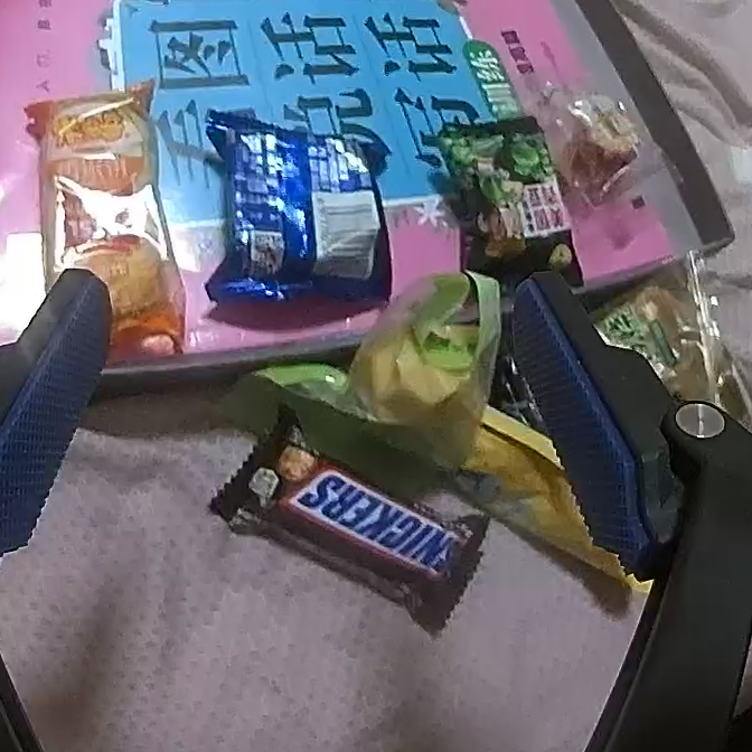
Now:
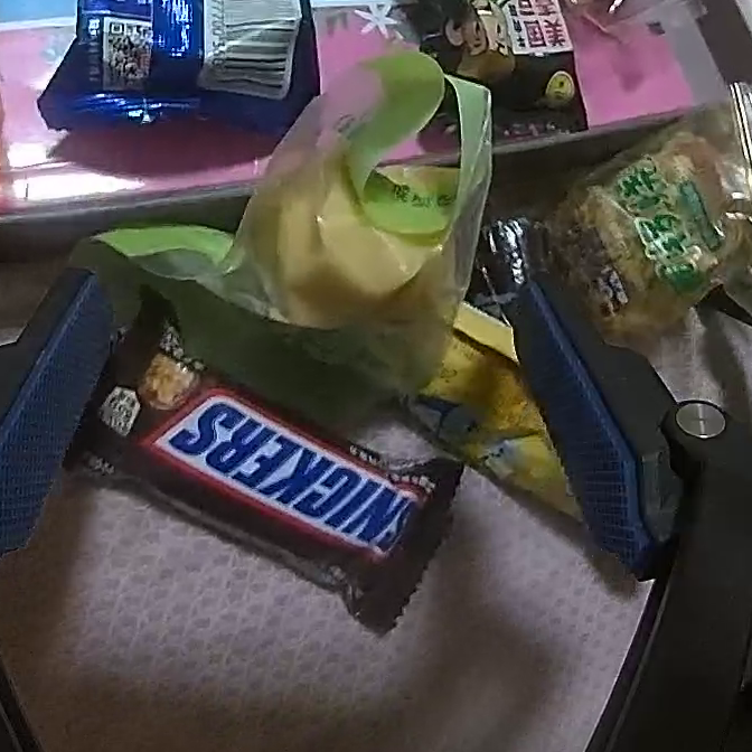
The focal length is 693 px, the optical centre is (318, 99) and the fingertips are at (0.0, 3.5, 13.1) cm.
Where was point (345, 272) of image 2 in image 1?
[413, 392]
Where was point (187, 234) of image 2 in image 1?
[315, 370]
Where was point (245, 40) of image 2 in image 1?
[343, 243]
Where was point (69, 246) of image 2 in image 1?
[234, 379]
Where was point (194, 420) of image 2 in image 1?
[314, 486]
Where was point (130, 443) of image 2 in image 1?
[271, 503]
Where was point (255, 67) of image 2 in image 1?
[350, 260]
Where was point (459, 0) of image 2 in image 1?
[486, 200]
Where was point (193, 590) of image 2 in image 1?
[307, 604]
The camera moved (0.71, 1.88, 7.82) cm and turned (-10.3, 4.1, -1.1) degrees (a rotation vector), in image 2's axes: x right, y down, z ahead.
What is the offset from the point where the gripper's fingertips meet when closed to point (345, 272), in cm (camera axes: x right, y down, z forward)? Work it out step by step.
In image 1: (413, 392)
Lens distortion: too large to triangulate
Depth ≈ 10.1 cm
Right of the camera = (x - centre x) · depth / focal length = (345 - 318) · 10.1 / 693 = 0.4 cm
Down from the camera = (y - centre y) · depth / focal length = (272 - 99) · 10.1 / 693 = 2.5 cm
Offset = (right, down, depth) - fingertips = (0.4, 2.5, 10.1) - (0.0, 3.5, 13.1) = (0.4, -1.0, -3.0) cm
Is that point where the fingertips would close? maybe
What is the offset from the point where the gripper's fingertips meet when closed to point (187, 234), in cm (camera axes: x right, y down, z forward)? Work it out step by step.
In image 1: (315, 370)
Lens distortion: small
With the camera's turn undone = (315, 370) rotated by (10.3, -4.1, 1.1) degrees = (263, 234)
Parallax in x = 263 - 187 = 76 px
Pixels from centre = 263 - 318 = -55 px
Depth = (focal length · move right - pixels from centre · move ahead) / parallax = (693 · 0.71 - (-55) · 7.82) / 76 = (492.03 - (-430.1)) / 76 = 922.13 / 76 = 12.1 cm
Right of the camera = (x - centre x) · depth / focal length = (187 - 318) · 12.1 / 693 = -2.3 cm
Down from the camera = (y - centre y) · depth / focal length = (234 - 99) · 12.1 / 693 = 2.4 cm
Offset = (right, down, depth) - fingertips = (-2.3, 2.4, 12.1) - (0.0, 3.5, 13.1) = (-2.3, -1.1, -1.0) cm
Is that point where the fingertips would close? maybe
